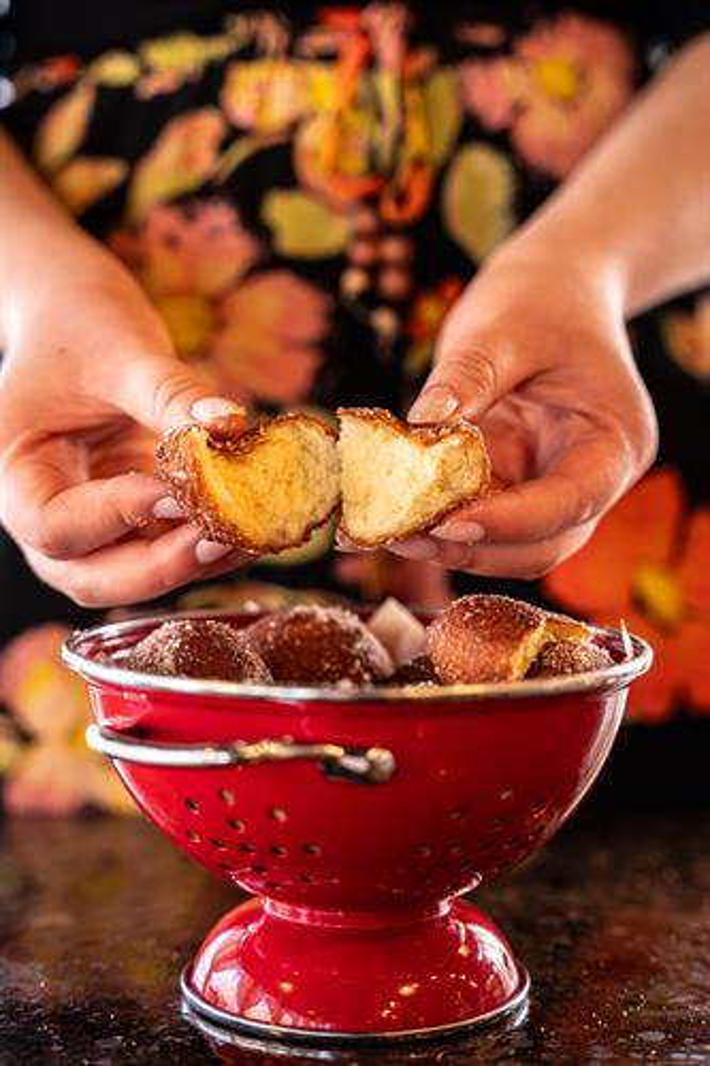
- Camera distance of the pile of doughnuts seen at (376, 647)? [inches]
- Roughly 31.7 inches.
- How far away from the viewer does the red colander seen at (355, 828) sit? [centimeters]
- Approximately 72.3 centimeters.
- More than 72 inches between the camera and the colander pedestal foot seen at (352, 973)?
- no
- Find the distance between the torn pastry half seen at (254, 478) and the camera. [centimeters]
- It's about 80.2 centimeters away.
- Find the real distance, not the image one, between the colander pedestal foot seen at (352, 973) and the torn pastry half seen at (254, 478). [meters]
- About 0.159 meters apart.
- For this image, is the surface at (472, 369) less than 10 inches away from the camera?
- no
